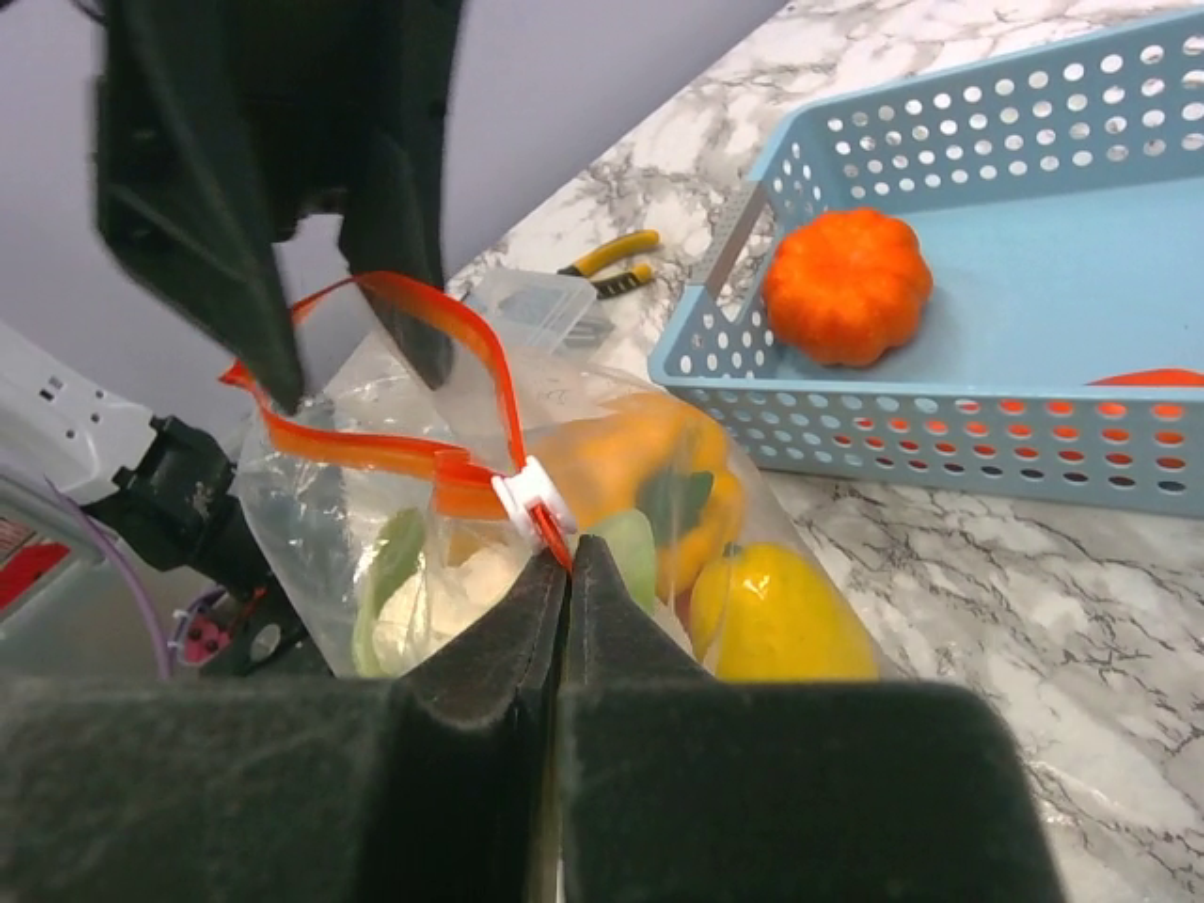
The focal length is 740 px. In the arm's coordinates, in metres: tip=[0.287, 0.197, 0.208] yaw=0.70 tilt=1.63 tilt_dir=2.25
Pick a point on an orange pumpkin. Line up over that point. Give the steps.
Orange pumpkin: at (847, 290)
Where the gripper would land: (576, 553)
Offset right in the image ≈ 0.067 m
Offset up in the image ≈ 0.218 m
Image right, in the arm's axes = (cos(yaw), sin(yaw)) = (cos(0.70), sin(0.70)) = (0.765, 0.644)
Image up, in the arm's axes = (-sin(yaw), cos(yaw)) = (-0.644, 0.765)
Move = offset right × image right + offset up × image up = 0.067 × (0.765, 0.644) + 0.218 × (-0.644, 0.765) = (-0.089, 0.210) m
Goal = tip + move = (0.287, 0.197) + (-0.089, 0.210) = (0.198, 0.407) m
Length of the move = √((-0.089)² + 0.210²) = 0.228 m
Lined up before the move (within 0.02 m)? 0.228 ≥ 0.02, so no
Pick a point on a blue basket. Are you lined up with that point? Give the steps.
Blue basket: at (1043, 170)
Where the gripper would land: (576, 553)
Offset right in the image ≈ 0.180 m
Offset up in the image ≈ 0.285 m
Image right, in the arm's axes = (cos(yaw), sin(yaw)) = (cos(0.70), sin(0.70)) = (0.765, 0.644)
Image up, in the arm's axes = (-sin(yaw), cos(yaw)) = (-0.644, 0.765)
Move = offset right × image right + offset up × image up = 0.180 × (0.765, 0.644) + 0.285 × (-0.644, 0.765) = (-0.046, 0.334) m
Goal = tip + move = (0.287, 0.197) + (-0.046, 0.334) = (0.241, 0.531) m
Length of the move = √((-0.046)² + 0.334²) = 0.337 m
Lined up (within 0.02 m)? 0.337 ≥ 0.02, so no
